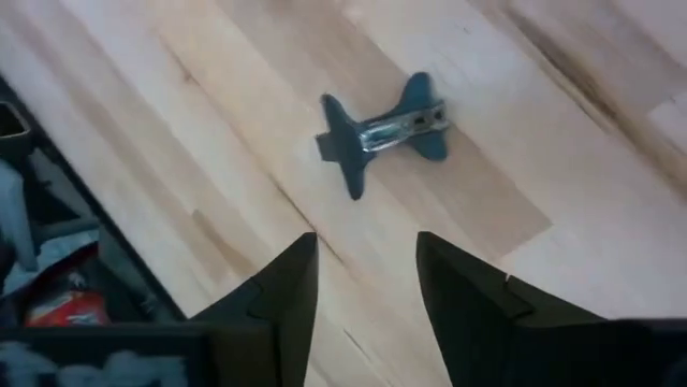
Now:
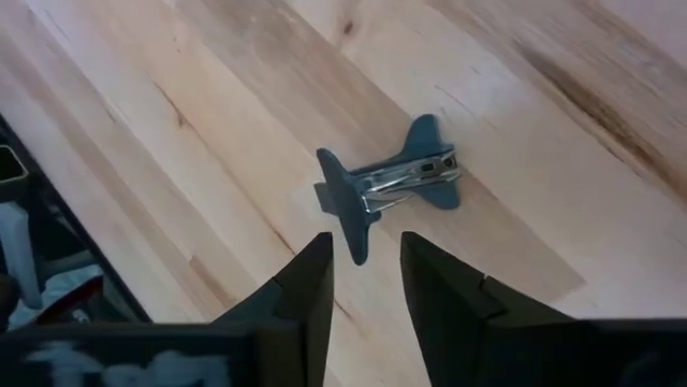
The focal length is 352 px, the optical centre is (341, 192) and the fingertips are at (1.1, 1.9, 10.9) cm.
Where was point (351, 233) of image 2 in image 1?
[349, 173]
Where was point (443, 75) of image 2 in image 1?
[437, 36]
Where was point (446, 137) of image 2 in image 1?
[437, 92]
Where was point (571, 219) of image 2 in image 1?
[544, 169]
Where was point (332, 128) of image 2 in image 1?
[332, 82]
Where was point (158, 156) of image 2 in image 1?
[163, 112]
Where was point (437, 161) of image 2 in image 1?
[428, 115]
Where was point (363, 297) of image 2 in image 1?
[355, 237]
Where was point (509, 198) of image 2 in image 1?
[490, 149]
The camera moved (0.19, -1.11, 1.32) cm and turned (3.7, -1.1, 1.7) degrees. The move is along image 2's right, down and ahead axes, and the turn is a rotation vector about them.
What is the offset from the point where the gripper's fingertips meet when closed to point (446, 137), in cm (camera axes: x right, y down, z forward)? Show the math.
In image 1: (437, 92)
Lens distortion: small
Corrected for the turn = (437, 92) rotated by (-3.7, 1.1, -1.7) degrees = (440, 113)
Parallax in y = 113 - 137 = -24 px
Pixels from centre = 113 - 192 = -79 px
Depth = (focal length * move down - pixels from centre * move ahead) / parallax = (352 * (-1.11) - (-79) * 1.32) / (-24) = (-390.72 - (-104.28)) / (-24) = -286.44 / (-24) = 11.9 cm
Right of the camera = (x - centre x) * depth / focal length = (446 - 341) * 11.9 / 352 = 3.5 cm
Down from the camera = (y - centre y) * depth / focal length = (137 - 192) * 11.9 / 352 = -1.9 cm
Offset = (right, down, depth) - fingertips = (3.5, -1.9, 11.9) - (1.1, 1.9, 10.9) = (2.4, -3.8, 1.0) cm
Would the fingertips close on that exact spot? no
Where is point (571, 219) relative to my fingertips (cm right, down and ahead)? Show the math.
In image 1: (544, 169)
Lens distortion: small
Corrected for the turn = (544, 169) rotated by (-3.7, 1.1, -1.7) degrees = (552, 185)
Parallax in y = 185 - 219 = -34 px
Pixels from centre = 185 - 192 = -7 px
Depth = (focal length * move down - pixels from centre * move ahead) / parallax = (352 * (-1.11) - (-7) * 1.32) / (-34) = (-390.72 - (-9.24)) / (-34) = -381.48 / (-34) = 11.2 cm
Right of the camera = (x - centre x) * depth / focal length = (571 - 341) * 11.2 / 352 = 7.3 cm
Down from the camera = (y - centre y) * depth / focal length = (219 - 192) * 11.2 / 352 = 0.9 cm
Offset = (right, down, depth) - fingertips = (7.3, 0.9, 11.2) - (1.1, 1.9, 10.9) = (6.2, -1.0, 0.3) cm
Would the fingertips close on that exact spot? no
